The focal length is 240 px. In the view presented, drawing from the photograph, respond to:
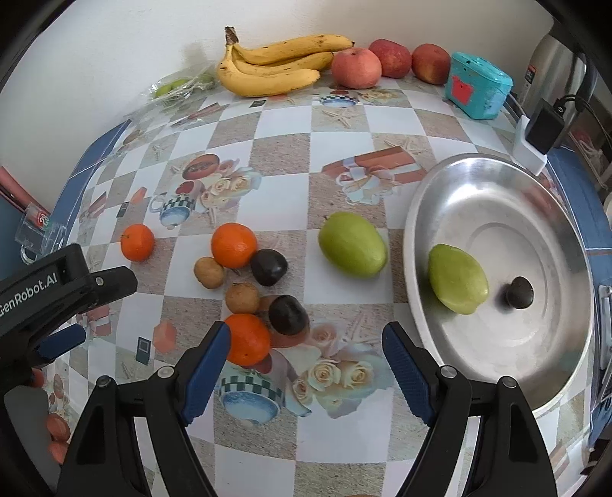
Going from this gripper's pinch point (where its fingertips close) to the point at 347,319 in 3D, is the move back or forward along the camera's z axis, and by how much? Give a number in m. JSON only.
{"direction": "forward", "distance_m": 0.031}

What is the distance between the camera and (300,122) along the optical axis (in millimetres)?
239

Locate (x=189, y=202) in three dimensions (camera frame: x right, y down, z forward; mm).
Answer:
(-123, -65, 223)

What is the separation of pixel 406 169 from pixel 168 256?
0.247m

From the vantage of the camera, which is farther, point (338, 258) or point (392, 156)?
point (392, 156)

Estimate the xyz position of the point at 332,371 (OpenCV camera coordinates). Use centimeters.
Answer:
(1.9, 7.4, 14.8)

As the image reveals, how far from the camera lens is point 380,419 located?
0.425 ft

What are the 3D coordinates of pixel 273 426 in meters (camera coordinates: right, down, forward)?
(-0.022, 0.116, 0.137)

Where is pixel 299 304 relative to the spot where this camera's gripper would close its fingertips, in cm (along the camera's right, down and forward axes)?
(-0.5, -0.9, 2.5)

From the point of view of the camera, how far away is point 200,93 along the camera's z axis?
0.342 meters

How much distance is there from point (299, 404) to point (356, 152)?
0.226 meters

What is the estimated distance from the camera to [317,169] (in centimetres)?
21.0

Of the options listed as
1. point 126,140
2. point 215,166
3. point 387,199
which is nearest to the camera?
point 387,199

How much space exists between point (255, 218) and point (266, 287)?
64mm

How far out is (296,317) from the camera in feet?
0.478

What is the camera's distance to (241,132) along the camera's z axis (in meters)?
0.249

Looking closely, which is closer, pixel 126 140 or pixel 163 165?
pixel 163 165

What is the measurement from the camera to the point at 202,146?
0.254 metres

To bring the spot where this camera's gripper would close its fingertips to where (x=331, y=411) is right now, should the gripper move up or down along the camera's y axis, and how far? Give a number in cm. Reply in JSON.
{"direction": "down", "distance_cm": 6.5}

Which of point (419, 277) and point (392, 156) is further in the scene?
point (392, 156)

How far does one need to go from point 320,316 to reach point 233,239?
0.083m

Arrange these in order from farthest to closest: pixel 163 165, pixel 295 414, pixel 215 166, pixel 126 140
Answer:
pixel 126 140 → pixel 163 165 → pixel 215 166 → pixel 295 414

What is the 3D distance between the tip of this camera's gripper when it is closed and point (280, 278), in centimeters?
4.9

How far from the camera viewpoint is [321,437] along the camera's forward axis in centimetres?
13.0

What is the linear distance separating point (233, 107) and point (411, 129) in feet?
0.815

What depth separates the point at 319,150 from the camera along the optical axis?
0.218m

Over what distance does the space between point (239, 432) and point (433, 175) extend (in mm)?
246
